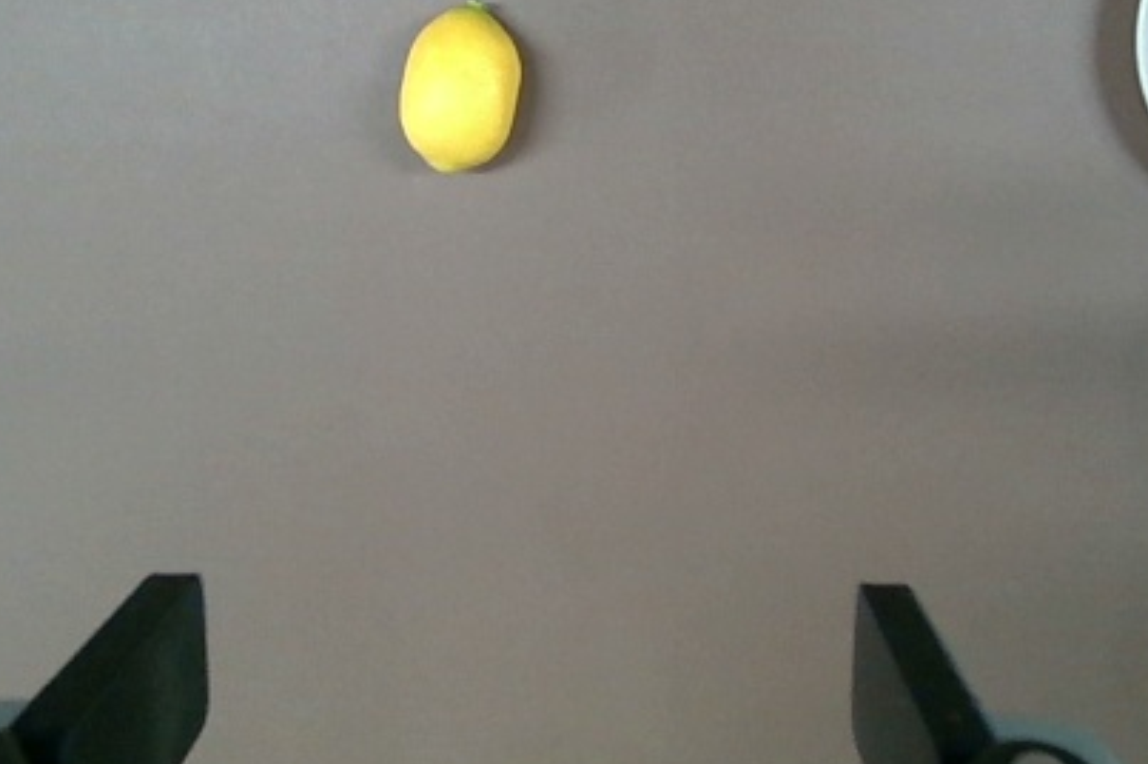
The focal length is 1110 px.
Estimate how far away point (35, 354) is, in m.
0.66
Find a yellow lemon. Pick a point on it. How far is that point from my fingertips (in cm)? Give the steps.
Where the fingertips would meet: at (532, 638), depth ≈ 16.4 cm
Yellow lemon: at (462, 72), depth ≈ 57.3 cm
Ahead = object depth − fingertip depth = 57.3 − 16.4 = 40.9 cm
Right of the fingertips ≈ -6.2 cm
Down from the fingertips ≈ -13.9 cm
Distance = √(ahead² + right² + down²) = √(40.9² + (-6.2)² + (-13.9)²) = 43.6 cm
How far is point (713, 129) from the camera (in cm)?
62.6
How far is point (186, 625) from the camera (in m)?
0.14
